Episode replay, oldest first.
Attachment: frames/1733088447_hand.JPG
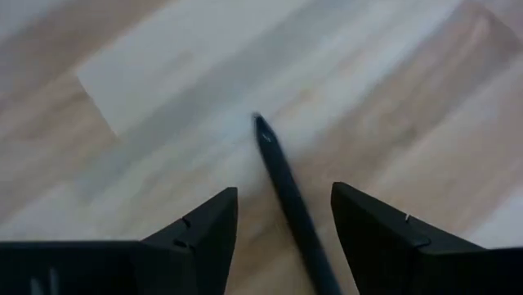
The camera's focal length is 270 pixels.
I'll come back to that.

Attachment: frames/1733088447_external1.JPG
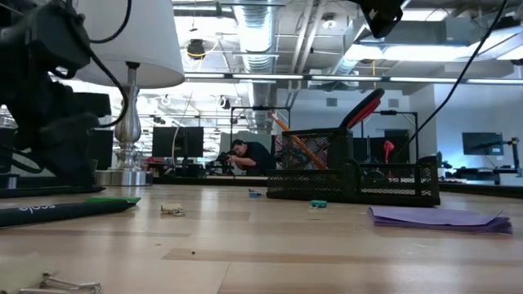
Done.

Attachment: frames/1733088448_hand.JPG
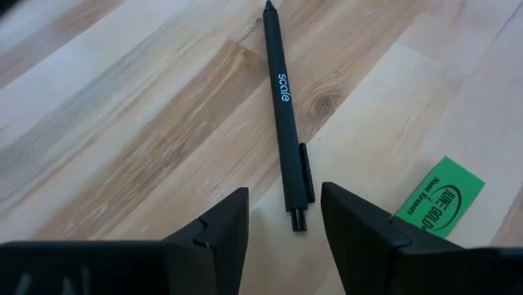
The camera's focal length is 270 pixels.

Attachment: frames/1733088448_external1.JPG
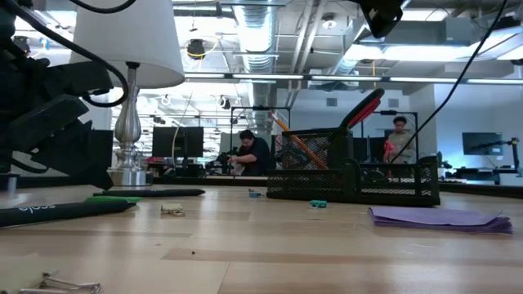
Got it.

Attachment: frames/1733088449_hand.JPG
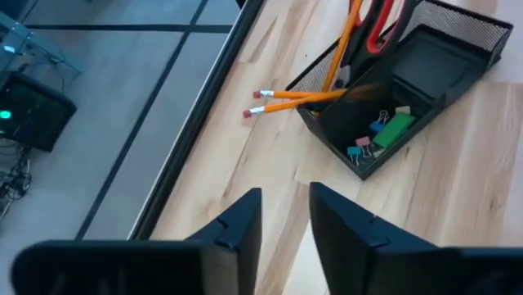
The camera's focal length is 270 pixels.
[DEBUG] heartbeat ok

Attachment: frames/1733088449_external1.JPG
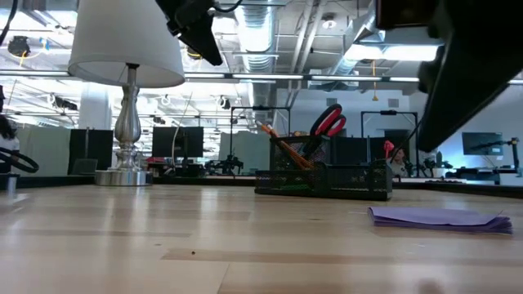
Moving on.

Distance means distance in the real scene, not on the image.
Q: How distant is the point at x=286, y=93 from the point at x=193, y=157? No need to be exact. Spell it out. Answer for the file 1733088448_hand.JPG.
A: Six centimetres
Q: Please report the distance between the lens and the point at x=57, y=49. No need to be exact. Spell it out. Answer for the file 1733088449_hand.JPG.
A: Two hundred thirty-eight centimetres
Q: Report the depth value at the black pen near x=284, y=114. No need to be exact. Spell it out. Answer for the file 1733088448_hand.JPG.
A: Fourteen centimetres
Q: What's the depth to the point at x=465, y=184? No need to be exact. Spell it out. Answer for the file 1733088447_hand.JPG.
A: Twelve centimetres
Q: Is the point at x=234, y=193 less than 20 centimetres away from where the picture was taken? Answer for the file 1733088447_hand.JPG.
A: Yes
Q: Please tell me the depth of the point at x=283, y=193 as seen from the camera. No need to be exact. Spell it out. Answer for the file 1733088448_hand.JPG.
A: Thirteen centimetres
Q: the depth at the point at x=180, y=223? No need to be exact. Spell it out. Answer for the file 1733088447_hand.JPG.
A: Seven centimetres
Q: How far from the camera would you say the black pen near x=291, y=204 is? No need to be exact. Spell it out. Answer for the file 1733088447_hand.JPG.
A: Twelve centimetres
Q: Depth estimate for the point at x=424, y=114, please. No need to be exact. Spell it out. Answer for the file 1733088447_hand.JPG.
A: Thirteen centimetres
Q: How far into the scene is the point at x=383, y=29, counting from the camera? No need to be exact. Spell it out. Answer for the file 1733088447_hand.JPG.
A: Thirteen centimetres
